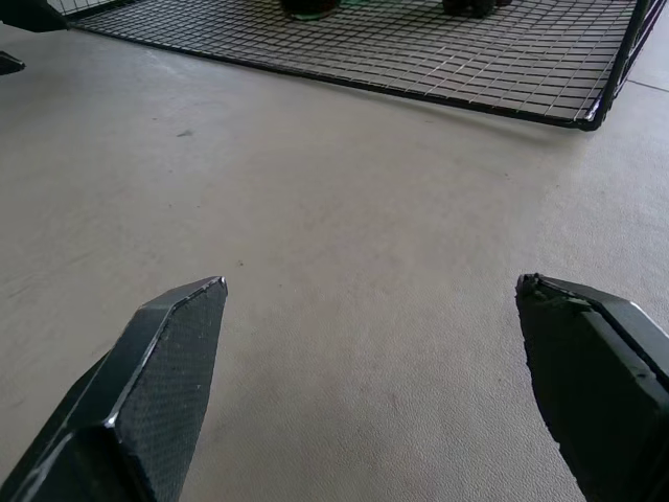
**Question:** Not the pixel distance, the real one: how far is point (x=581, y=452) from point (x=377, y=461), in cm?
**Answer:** I get 4.8 centimetres.

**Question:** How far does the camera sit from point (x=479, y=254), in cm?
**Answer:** Depth: 14.9 centimetres.

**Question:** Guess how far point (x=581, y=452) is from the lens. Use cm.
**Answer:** The depth is 7.2 centimetres.

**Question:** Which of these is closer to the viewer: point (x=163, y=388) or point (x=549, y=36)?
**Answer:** Point (x=163, y=388) is nearer.

